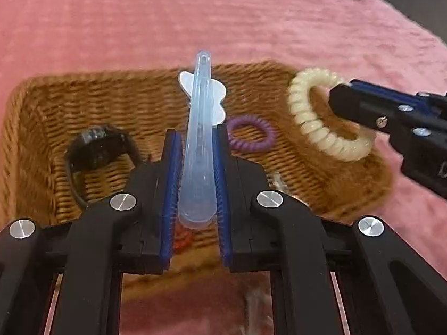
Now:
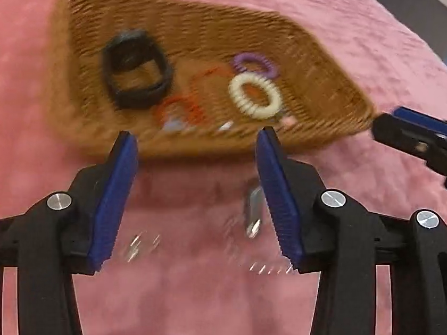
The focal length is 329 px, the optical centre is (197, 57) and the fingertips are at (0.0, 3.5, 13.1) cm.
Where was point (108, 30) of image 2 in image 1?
[77, 119]
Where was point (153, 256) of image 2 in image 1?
out of view
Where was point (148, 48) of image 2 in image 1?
[118, 143]
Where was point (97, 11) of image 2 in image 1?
[61, 100]
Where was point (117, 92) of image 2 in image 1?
[90, 197]
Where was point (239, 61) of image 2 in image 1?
[232, 128]
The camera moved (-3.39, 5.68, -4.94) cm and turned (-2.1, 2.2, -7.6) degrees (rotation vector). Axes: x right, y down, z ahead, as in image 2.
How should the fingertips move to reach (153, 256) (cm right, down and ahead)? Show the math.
Match in image 1: out of view, so can't triangulate
Estimated depth: about 17.8 cm
Right of the camera: about -2.8 cm
Down from the camera: about 12.5 cm
From the fingertips = (right, down, depth) - fingertips = (-2.8, 12.5, 17.8) - (0.0, 3.5, 13.1) = (-2.8, 9.0, 4.7) cm
Between the fingers? no
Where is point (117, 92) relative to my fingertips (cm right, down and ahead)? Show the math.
Match in image 1: (90, 197)
Lens distortion: too large to triangulate
Estimated depth: about 24.5 cm
Right of the camera: about -6.1 cm
Down from the camera: about 2.7 cm
From the fingertips = (right, down, depth) - fingertips = (-6.1, 2.7, 24.5) - (0.0, 3.5, 13.1) = (-6.1, -0.8, 11.4) cm
Between the fingers? no
